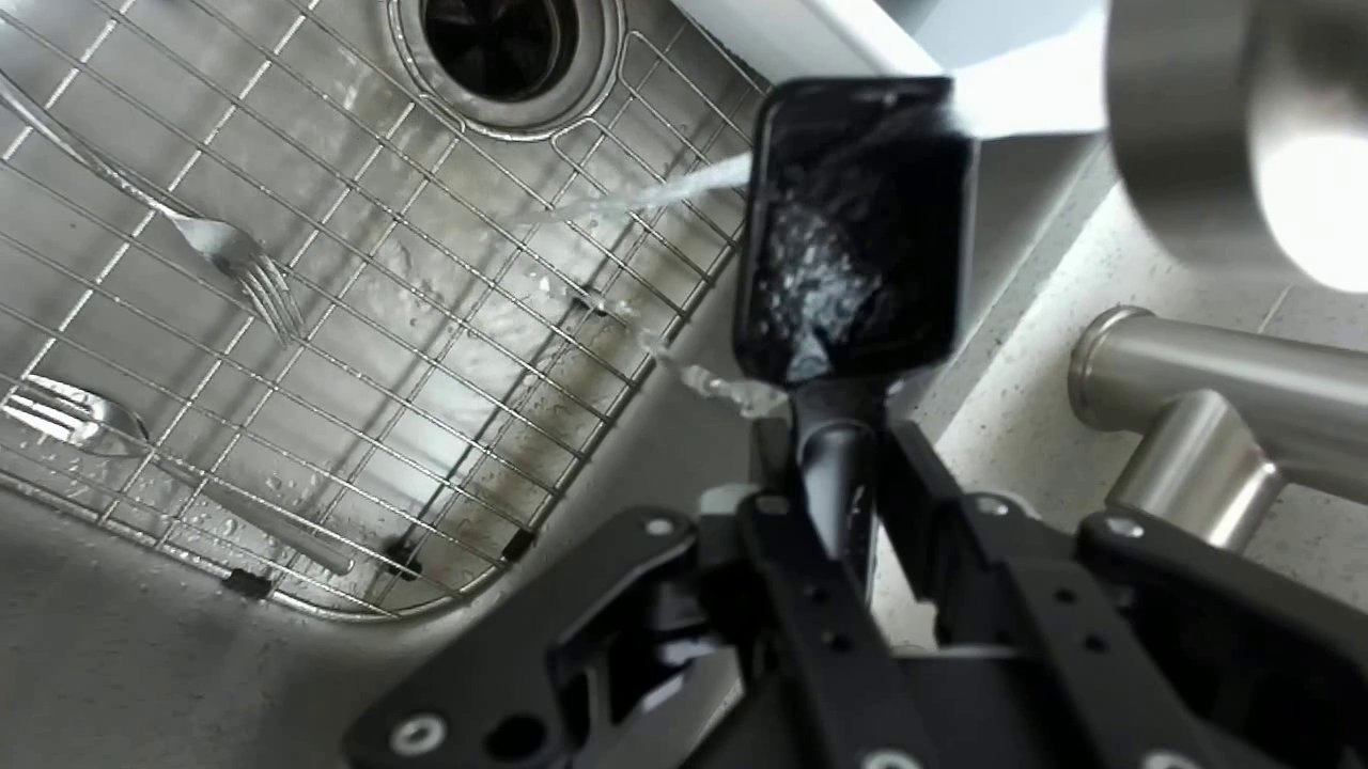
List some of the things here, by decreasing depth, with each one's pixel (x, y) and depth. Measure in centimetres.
- stainless steel sink: [447, 418]; 46.1 cm
- metal sink rack: [435, 406]; 45.7 cm
- metal sink drain: [510, 69]; 43.5 cm
- metal fork: [228, 248]; 38.8 cm
- metal fork: [91, 423]; 38.7 cm
- stainless steel faucet: [1227, 420]; 27.8 cm

